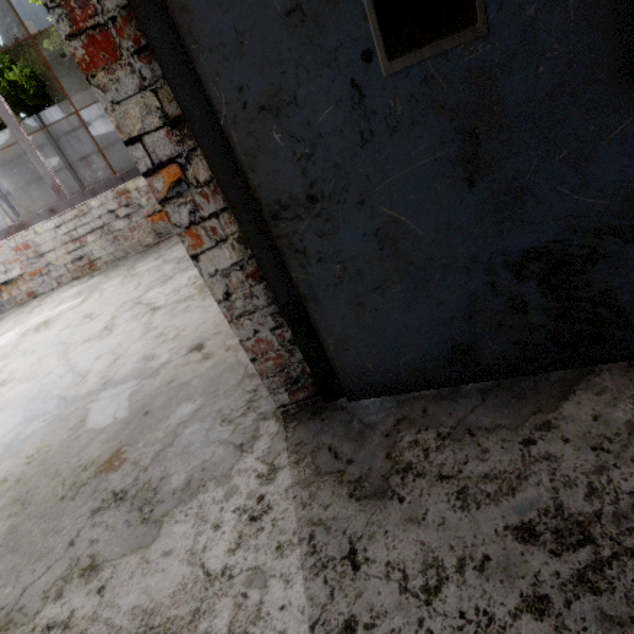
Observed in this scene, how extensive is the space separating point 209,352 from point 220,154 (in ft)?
4.90

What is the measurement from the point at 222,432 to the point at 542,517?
1.32 m

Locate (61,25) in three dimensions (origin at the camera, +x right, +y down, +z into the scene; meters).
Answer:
(-0.67, -0.75, 1.27)

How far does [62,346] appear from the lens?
3742 mm

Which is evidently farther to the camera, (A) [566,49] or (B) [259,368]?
(B) [259,368]

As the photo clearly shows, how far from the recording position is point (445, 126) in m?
1.26

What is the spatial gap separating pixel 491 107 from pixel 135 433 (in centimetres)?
205

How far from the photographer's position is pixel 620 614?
3.20 feet

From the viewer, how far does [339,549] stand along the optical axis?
4.42ft

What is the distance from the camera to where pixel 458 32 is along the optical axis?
3.76ft

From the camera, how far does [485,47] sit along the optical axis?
115 cm

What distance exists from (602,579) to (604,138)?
107 centimetres

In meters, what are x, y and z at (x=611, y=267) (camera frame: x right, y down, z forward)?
(0.86, -0.14, 1.38)

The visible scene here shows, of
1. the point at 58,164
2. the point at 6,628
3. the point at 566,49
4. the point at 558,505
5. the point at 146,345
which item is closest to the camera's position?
the point at 566,49

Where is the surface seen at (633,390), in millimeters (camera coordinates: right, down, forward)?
(986, 234, 1445)

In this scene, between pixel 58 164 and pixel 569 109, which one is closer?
pixel 569 109

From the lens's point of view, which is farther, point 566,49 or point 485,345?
point 485,345

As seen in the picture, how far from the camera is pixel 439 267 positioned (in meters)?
1.48

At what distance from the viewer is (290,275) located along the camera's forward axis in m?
1.64

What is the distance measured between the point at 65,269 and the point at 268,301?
4561 mm

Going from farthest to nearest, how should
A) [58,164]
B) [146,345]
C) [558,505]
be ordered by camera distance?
1. [58,164]
2. [146,345]
3. [558,505]

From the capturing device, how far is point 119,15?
1.28 m

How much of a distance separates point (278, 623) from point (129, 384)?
6.20 feet
